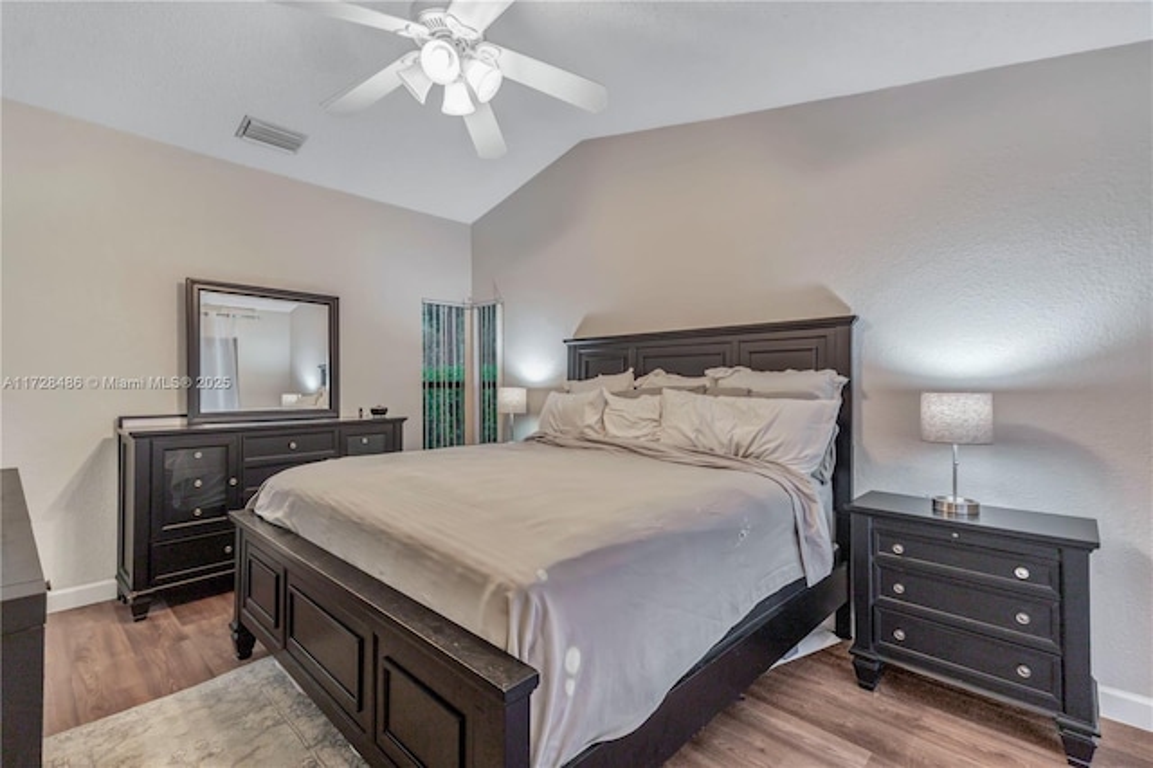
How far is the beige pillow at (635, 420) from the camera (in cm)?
316.6
